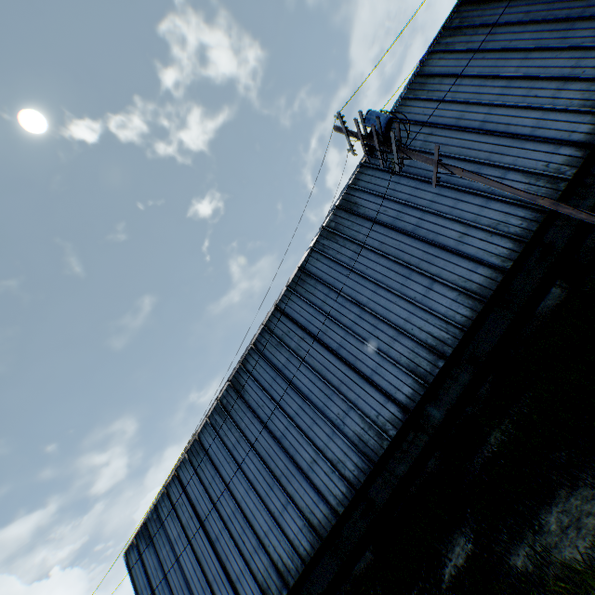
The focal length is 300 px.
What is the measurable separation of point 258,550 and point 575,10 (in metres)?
29.8

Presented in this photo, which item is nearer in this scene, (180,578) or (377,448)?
(377,448)

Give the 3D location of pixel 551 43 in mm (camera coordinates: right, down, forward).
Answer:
(11645, -11645, 13625)

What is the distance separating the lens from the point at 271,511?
606 inches

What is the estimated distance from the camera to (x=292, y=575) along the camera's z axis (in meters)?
14.0

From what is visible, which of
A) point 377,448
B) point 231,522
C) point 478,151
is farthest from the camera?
point 231,522

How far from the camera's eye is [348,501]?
531 inches

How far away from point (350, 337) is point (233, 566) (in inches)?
539

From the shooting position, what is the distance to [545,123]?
42.5 feet

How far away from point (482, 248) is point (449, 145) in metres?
5.94

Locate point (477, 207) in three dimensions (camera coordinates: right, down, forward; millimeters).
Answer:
(8229, -4104, 13609)

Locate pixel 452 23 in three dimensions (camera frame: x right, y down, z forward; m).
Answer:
(8.74, -15.46, 16.80)

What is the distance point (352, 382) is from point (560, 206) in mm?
10443

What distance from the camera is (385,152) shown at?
10.1 meters

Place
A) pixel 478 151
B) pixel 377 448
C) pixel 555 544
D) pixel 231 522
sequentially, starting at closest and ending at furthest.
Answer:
1. pixel 555 544
2. pixel 377 448
3. pixel 478 151
4. pixel 231 522

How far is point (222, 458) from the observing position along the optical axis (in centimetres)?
1800

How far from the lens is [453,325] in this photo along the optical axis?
509 inches

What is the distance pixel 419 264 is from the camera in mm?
14406

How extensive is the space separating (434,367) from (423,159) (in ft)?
27.7

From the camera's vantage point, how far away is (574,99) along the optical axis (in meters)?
12.6

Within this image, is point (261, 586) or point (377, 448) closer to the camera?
point (377, 448)

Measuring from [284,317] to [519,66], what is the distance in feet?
56.3

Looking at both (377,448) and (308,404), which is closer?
(377,448)
